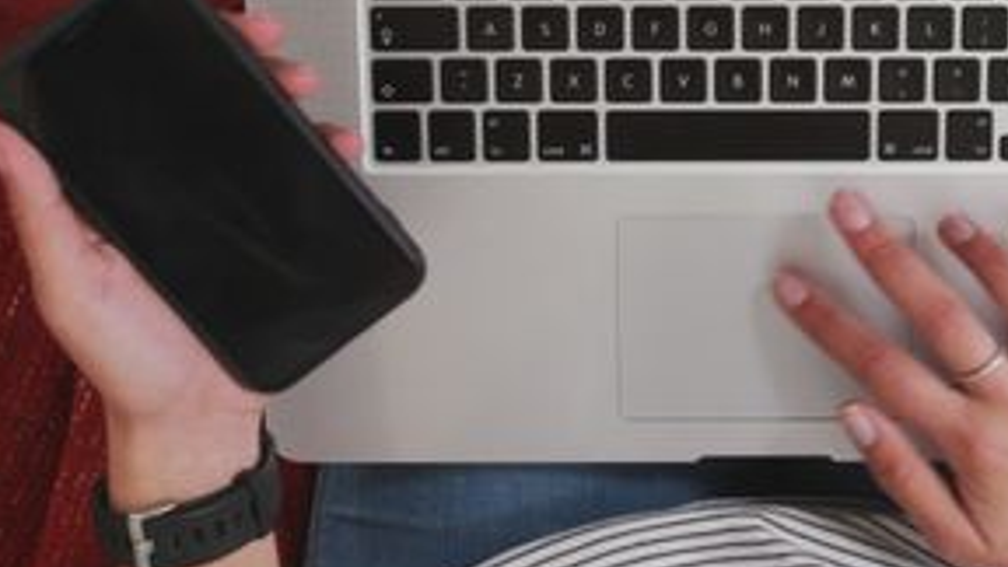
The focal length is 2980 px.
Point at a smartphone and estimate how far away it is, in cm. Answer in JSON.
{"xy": [204, 173], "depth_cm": 94.3}
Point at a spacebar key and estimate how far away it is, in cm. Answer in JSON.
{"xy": [736, 134], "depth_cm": 103.3}
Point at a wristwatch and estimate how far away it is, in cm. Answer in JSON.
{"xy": [194, 519], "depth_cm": 99.2}
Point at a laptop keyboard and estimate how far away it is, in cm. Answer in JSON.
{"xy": [761, 8], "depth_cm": 102.9}
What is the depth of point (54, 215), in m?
0.935
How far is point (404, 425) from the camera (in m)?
1.058
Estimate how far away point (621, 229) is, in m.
1.040
